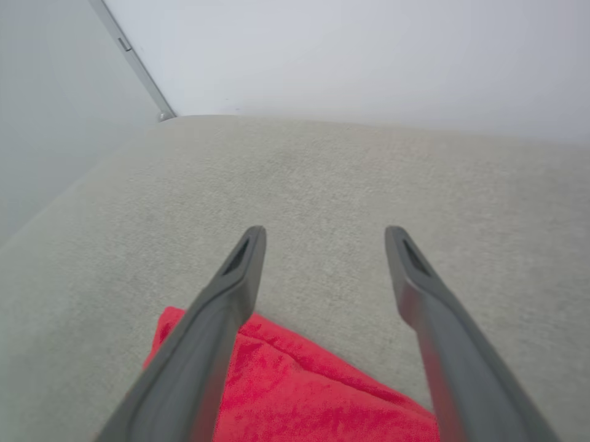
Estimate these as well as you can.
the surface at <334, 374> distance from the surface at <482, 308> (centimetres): 11
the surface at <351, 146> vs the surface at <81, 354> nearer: surface at <81, 354>
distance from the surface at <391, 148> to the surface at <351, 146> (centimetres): 5
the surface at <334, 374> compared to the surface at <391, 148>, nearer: surface at <334, 374>
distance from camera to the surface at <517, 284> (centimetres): 21
